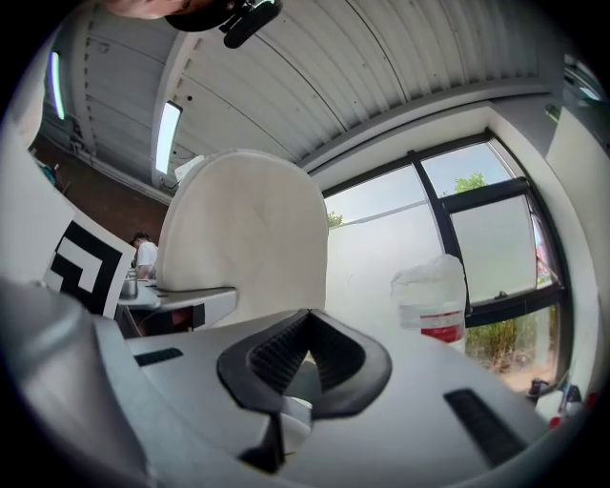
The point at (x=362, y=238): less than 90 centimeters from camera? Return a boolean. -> False
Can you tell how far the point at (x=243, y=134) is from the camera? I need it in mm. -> Roughly 1421 millimeters from the viewpoint.
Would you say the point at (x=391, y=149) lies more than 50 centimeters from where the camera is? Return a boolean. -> True
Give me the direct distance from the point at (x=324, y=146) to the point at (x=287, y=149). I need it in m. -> The distance is about 0.464 meters.
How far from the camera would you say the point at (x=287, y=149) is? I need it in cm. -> Approximately 160.9 centimeters.
